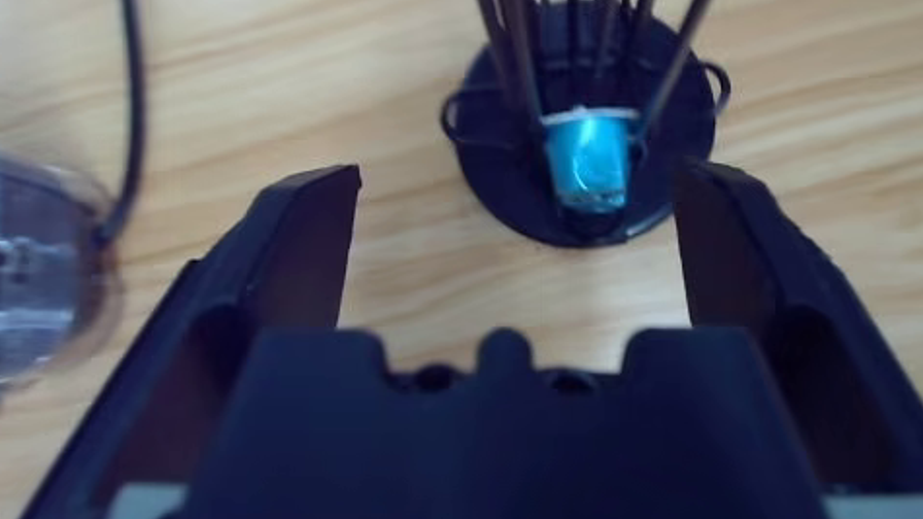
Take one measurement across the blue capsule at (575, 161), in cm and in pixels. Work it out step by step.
Physical size ≈ 2.5 cm
Endpoints: (546, 161), (628, 161)
Size in the image = 628 - 546 = 82 px
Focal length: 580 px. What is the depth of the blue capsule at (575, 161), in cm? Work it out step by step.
Distance = focal length · physical size / size in the image = 580 · 2.5 / 82 = 17.7 cm
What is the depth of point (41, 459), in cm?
25.0
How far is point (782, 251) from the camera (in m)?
0.08
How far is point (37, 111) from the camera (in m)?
0.28
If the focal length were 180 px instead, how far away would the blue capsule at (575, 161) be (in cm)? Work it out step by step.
Distance = focal length · physical size / size in the image = 180 · 2.5 / 82 = 5.5 cm
